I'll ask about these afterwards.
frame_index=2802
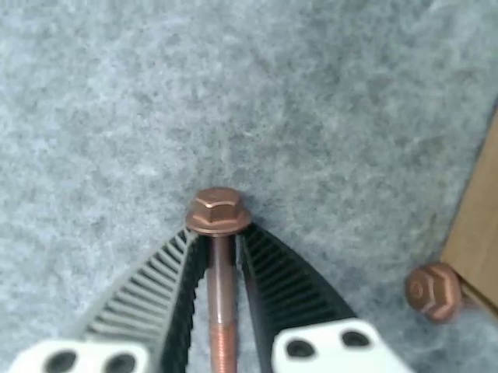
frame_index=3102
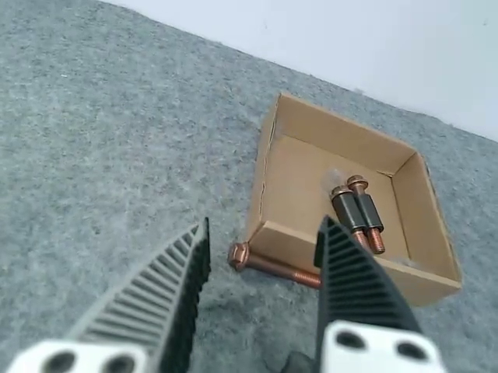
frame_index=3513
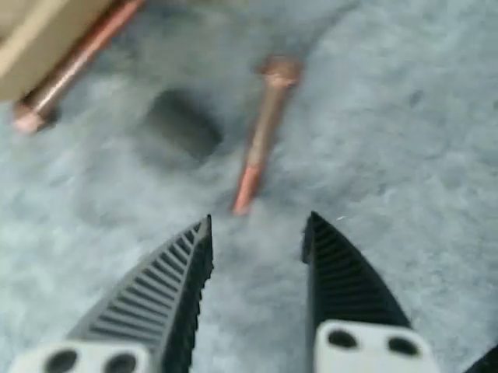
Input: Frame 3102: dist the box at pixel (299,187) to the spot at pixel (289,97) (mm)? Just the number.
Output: 83
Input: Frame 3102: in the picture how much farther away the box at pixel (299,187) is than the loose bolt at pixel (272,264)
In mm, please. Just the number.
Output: 76
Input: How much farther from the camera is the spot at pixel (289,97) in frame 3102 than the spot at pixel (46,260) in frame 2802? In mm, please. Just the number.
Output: 200
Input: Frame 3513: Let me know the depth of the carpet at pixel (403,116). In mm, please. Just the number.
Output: 163
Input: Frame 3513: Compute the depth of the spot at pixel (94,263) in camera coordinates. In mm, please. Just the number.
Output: 198
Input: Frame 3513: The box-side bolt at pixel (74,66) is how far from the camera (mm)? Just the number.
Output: 165
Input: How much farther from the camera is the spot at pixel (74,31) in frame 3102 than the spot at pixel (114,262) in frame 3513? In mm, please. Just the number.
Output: 156
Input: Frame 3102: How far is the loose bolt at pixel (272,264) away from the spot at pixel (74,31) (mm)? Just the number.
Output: 305
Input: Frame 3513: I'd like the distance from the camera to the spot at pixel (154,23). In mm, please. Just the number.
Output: 163
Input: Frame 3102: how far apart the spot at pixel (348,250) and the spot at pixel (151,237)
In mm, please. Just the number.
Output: 150
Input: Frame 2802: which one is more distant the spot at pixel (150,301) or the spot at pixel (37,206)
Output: spot at pixel (37,206)
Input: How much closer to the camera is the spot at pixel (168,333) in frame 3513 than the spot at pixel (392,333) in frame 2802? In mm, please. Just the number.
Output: 44
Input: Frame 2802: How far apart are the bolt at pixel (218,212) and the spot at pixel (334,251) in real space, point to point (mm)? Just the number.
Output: 42
